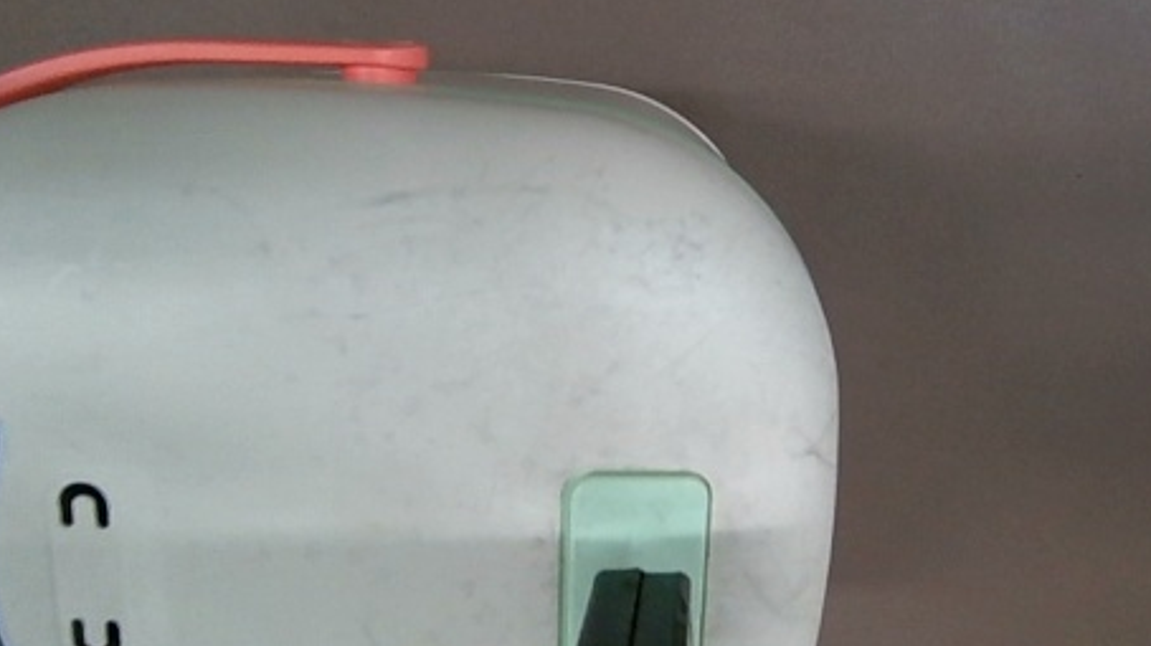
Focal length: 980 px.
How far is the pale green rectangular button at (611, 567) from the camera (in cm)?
16.7
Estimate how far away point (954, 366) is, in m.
0.362
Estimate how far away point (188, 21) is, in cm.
31.8
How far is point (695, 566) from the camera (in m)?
0.165
